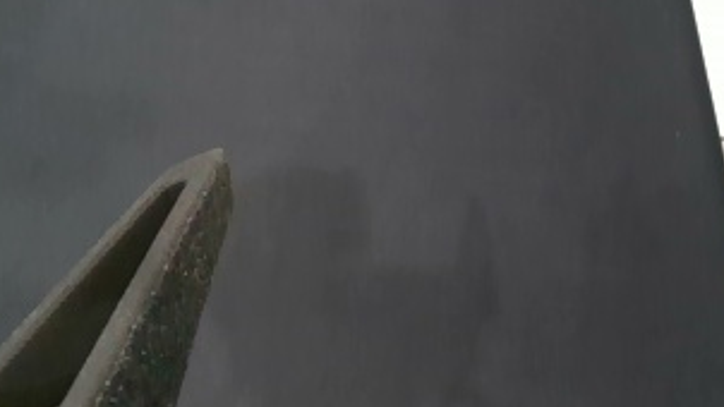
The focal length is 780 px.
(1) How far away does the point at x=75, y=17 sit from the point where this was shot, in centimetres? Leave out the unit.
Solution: 40.5
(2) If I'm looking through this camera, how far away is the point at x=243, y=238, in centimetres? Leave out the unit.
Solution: 37.2
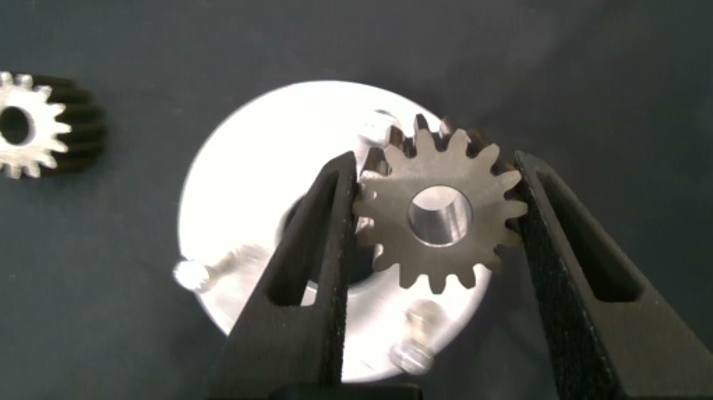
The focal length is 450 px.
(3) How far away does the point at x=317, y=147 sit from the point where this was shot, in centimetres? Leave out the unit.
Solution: 19.9
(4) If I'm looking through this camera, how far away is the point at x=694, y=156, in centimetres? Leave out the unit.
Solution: 19.0
